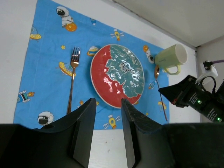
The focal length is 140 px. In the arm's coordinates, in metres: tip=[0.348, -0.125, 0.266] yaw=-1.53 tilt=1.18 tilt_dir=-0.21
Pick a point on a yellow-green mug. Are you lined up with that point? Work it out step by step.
Yellow-green mug: at (170, 58)
Going straight down, the gripper lands at: (60, 110)
Offset right in the image ≈ 0.366 m
Offset up in the image ≈ 0.196 m
Image right, in the arm's axes = (cos(yaw), sin(yaw)) = (cos(-1.53), sin(-1.53)) = (0.041, -0.999)
Image up, in the arm's axes = (-sin(yaw), cos(yaw)) = (0.999, 0.041)
Move = offset right × image right + offset up × image up = 0.366 × (0.041, -0.999) + 0.196 × (0.999, 0.041) = (0.211, -0.358) m
Goal = tip + move = (0.348, -0.125) + (0.211, -0.358) = (0.559, -0.483) m
Length of the move = √(0.211² + (-0.358)²) = 0.416 m
Lined up (within 0.02 m)? 0.416 ≥ 0.02, so no
